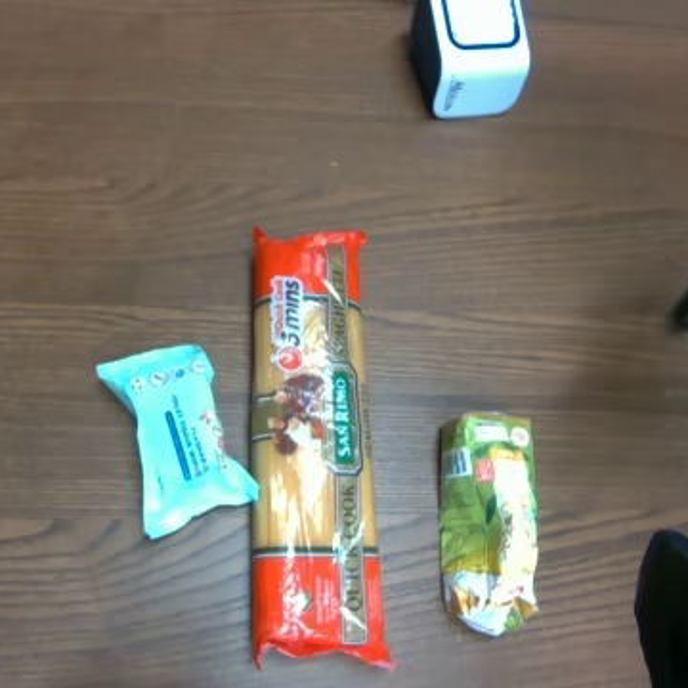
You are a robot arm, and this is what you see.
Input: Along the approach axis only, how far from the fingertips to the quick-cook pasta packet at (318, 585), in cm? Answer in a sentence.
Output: The axial distance from the jaws to the quick-cook pasta packet at (318, 585) is 21.0 cm.
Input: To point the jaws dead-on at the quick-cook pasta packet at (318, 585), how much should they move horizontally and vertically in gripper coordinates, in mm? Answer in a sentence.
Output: The sideways and vertical offset from the gripper's axis to the quick-cook pasta packet at (318, 585) is 12 mm right and 232 mm down.
